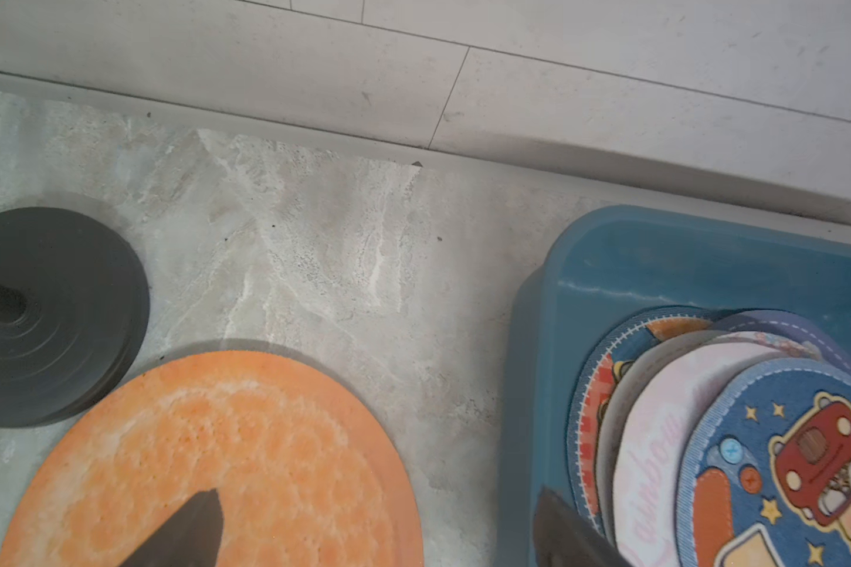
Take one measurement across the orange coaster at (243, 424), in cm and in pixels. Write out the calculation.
True size: about 19.2 cm
Edges: (31, 482), (409, 482)
Size in the image = 409 - 31 = 378 px
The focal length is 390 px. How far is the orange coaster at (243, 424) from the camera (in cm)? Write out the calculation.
Depth = focal length * true size / size in the image = 390 * 19.2 / 378 = 19.8 cm
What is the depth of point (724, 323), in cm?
26.3
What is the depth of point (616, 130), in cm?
26.0
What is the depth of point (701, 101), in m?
0.23
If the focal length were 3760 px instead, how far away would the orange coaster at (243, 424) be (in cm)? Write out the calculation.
Depth = focal length * true size / size in the image = 3760 * 19.2 / 378 = 191.0 cm
